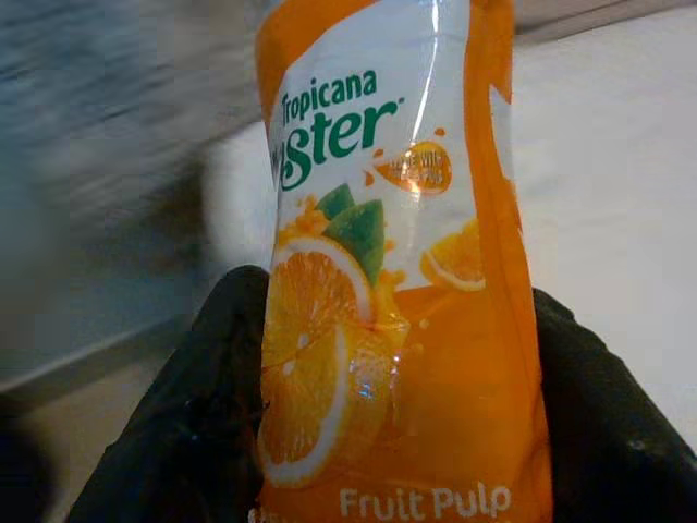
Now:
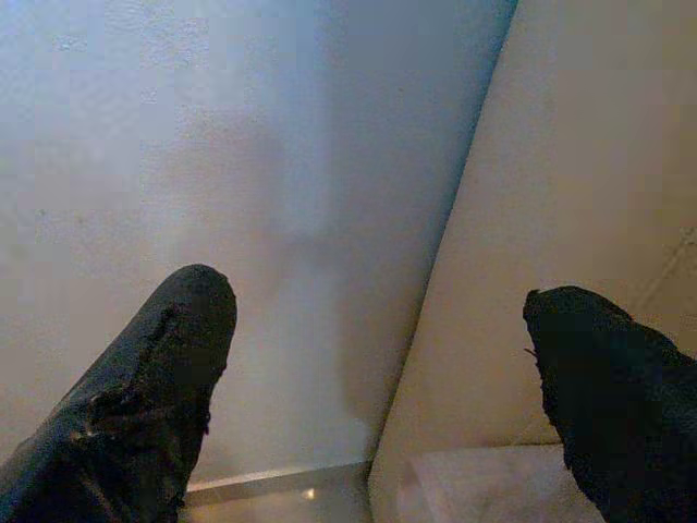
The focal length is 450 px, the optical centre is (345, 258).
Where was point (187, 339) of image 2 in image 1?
on the gripper
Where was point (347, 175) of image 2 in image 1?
out of view
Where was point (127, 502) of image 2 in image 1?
on the gripper
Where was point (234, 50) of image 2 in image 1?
out of view
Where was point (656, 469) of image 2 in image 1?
on the gripper
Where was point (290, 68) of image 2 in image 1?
out of view
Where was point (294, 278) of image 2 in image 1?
out of view
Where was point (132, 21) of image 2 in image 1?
out of view
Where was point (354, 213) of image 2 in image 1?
out of view
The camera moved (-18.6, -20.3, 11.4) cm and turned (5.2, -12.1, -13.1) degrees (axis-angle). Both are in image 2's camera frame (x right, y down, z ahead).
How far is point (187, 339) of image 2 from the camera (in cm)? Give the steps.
Same point in image 1: it moves with the camera, so can't triangulate
Depth ≈ 7.6 cm
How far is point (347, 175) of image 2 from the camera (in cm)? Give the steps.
Same point in image 1: out of view, so can't triangulate
Depth ≈ 28.7 cm
